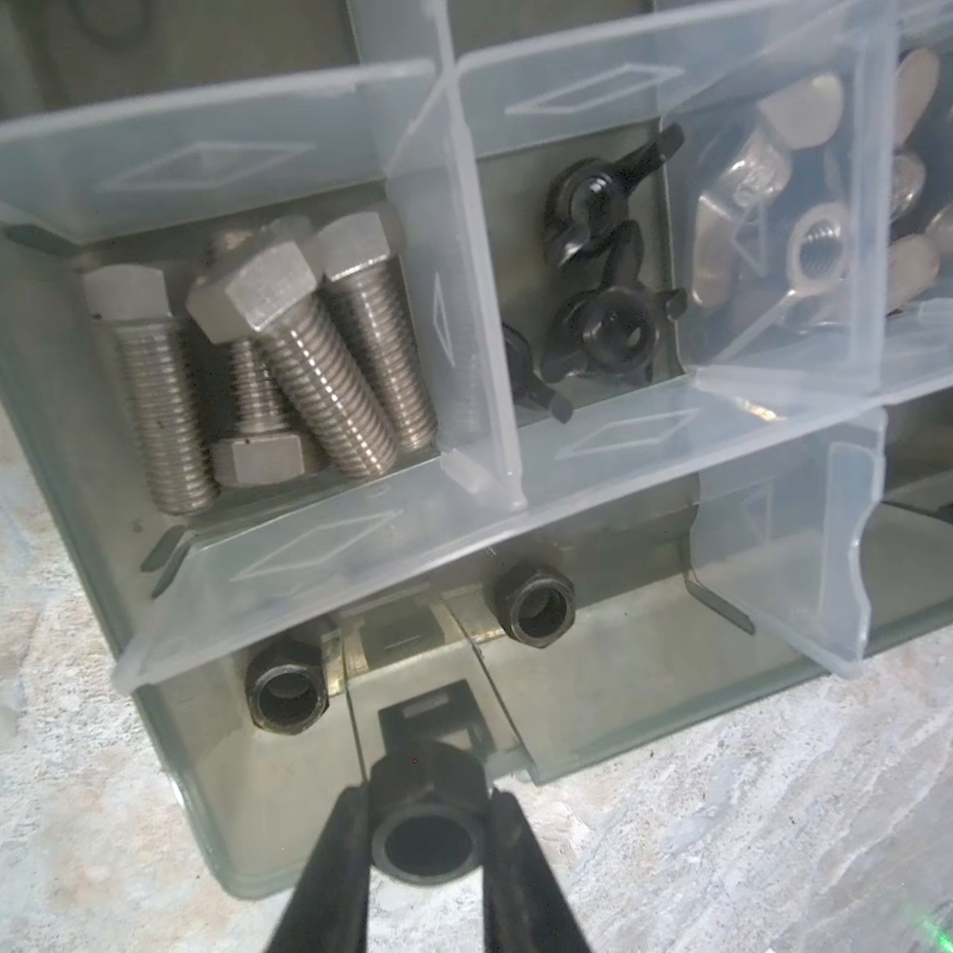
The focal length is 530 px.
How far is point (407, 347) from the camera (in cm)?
12.0
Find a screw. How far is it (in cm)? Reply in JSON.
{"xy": [125, 289], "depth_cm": 9.9}
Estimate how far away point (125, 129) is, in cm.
7.6
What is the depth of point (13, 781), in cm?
14.8
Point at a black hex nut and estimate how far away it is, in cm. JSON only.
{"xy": [283, 680], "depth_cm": 14.4}
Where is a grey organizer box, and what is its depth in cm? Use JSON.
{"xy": [82, 133], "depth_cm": 7.4}
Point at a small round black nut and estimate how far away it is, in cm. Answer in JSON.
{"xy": [426, 782], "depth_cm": 8.8}
